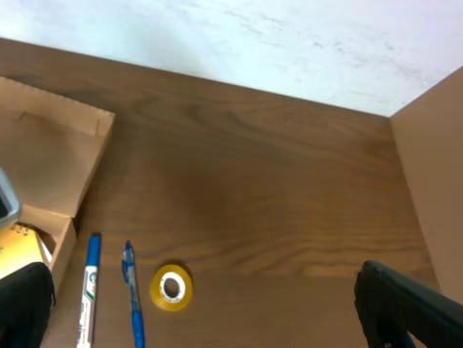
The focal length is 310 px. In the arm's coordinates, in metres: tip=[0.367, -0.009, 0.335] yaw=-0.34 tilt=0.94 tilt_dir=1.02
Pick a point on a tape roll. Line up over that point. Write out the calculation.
Tape roll: at (169, 303)
Spot straight below the gripper: (127, 324)
Error right in the image ~ 0.049 m
Error up in the image ~ 0.026 m
Image right, in the arm's axes = (cos(yaw), sin(yaw)) = (cos(-0.34), sin(-0.34)) = (0.943, -0.333)
Image up, in the arm's axes = (-sin(yaw), cos(yaw)) = (0.333, 0.943)
Move = error right * image right + error up * image up = 0.049 * (0.943, -0.333) + 0.026 * (0.333, 0.943) = (0.055, 0.008) m
Goal = tip + move = (0.367, -0.009) + (0.055, 0.008) = (0.422, -0.001) m
Length of the move = sqrt(0.055**2 + 0.008**2) = 0.056 m
Lined up before moving (within 0.02 m)? 0.056 >= 0.02, so no
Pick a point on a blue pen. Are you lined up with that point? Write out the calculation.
Blue pen: at (128, 264)
Spot straight below the gripper: (127, 324)
Error right in the image ~ -0.007 m
Error up in the image ~ 0.073 m
Image right, in the arm's axes = (cos(yaw), sin(yaw)) = (cos(-0.34), sin(-0.34)) = (0.943, -0.333)
Image up, in the arm's axes = (-sin(yaw), cos(yaw)) = (0.333, 0.943)
Move = error right * image right + error up * image up = -0.007 * (0.943, -0.333) + 0.073 * (0.333, 0.943) = (0.018, 0.071) m
Goal = tip + move = (0.367, -0.009) + (0.018, 0.071) = (0.385, 0.062) m
Length of the move = sqrt(0.018**2 + 0.071**2) = 0.073 m
Lined up (within 0.02 m)? 0.073 >= 0.02, so no
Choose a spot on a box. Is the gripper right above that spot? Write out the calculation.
Box: at (40, 133)
Spot straight below the gripper: (127, 324)
Error right in the image ~ -0.143 m
Error up in the image ~ 0.228 m
Image right, in the arm's axes = (cos(yaw), sin(yaw)) = (cos(-0.34), sin(-0.34)) = (0.943, -0.333)
Image up, in the arm's axes = (-sin(yaw), cos(yaw)) = (0.333, 0.943)
Move = error right * image right + error up * image up = -0.143 * (0.943, -0.333) + 0.228 * (0.333, 0.943) = (-0.059, 0.263) m
Goal = tip + move = (0.367, -0.009) + (-0.059, 0.263) = (0.308, 0.254) m
Length of the move = sqrt((-0.059)**2 + 0.263**2) = 0.270 m
Lined up (within 0.02 m)? 0.270 >= 0.02, so no
